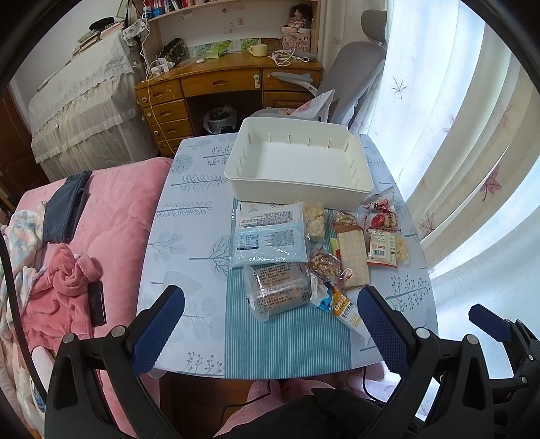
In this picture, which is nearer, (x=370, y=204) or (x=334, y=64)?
(x=370, y=204)

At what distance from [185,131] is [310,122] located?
111.9 centimetres

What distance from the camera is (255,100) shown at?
1.482 metres

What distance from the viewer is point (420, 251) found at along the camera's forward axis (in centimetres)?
41.7

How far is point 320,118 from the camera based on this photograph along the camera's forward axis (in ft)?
2.438

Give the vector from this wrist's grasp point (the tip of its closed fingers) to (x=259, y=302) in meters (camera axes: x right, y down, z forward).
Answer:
(-0.016, 0.090, 0.209)

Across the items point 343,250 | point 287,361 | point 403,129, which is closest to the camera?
point 287,361

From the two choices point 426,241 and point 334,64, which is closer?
point 426,241

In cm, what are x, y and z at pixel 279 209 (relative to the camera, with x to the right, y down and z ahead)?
(2.2, -4.0, 42.0)

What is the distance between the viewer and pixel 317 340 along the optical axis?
33.6cm

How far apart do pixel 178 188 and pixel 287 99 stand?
3.193ft

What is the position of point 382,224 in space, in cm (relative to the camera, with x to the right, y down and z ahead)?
(25.6, -1.0, 41.6)

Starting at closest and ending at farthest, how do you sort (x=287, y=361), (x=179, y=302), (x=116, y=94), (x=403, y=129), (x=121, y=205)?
(x=179, y=302) → (x=287, y=361) → (x=403, y=129) → (x=121, y=205) → (x=116, y=94)

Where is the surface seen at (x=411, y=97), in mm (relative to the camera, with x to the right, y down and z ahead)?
(376, -348, 367)

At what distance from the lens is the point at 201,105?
1367 millimetres

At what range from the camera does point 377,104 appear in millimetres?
524

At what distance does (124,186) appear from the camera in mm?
704

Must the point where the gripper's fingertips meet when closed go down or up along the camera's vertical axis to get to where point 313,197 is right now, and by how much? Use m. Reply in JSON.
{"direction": "up", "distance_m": 0.104}

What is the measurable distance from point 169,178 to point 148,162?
0.352 metres

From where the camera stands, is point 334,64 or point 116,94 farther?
point 116,94

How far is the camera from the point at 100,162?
125.2 centimetres

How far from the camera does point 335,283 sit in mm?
344

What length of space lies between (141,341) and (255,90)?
134.5 cm

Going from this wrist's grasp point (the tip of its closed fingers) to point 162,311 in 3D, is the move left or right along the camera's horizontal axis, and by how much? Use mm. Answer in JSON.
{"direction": "left", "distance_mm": 51}

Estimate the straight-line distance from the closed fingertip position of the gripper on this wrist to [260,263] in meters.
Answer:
0.253

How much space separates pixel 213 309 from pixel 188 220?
0.712ft

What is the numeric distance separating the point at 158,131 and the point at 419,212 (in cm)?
158.4
